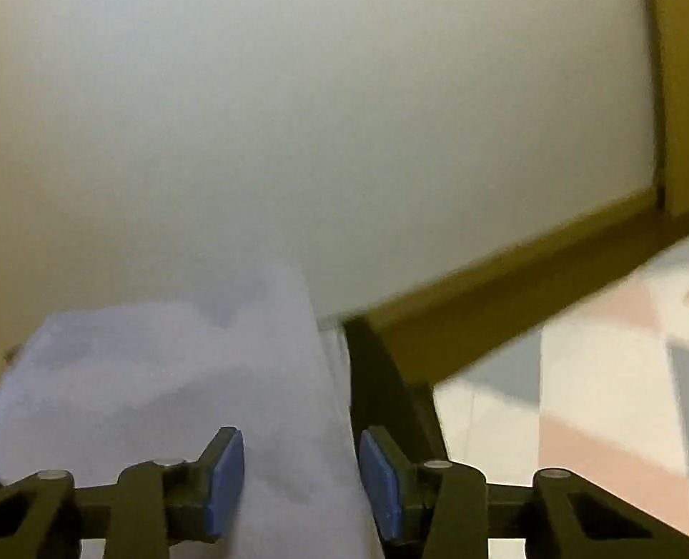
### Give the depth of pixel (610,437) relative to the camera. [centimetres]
39.1

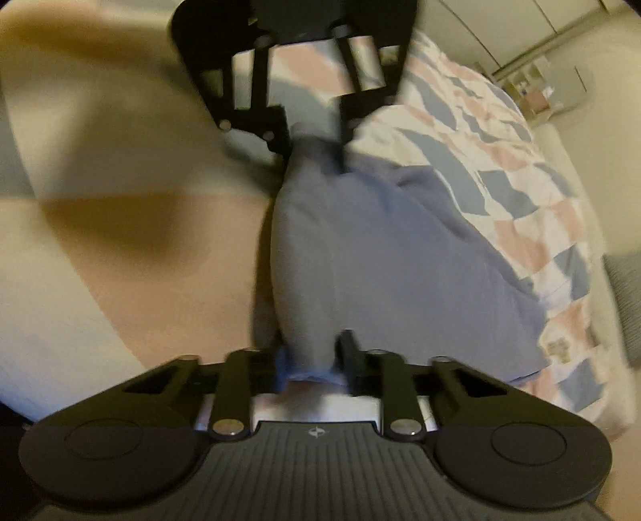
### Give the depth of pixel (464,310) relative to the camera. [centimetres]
24.7

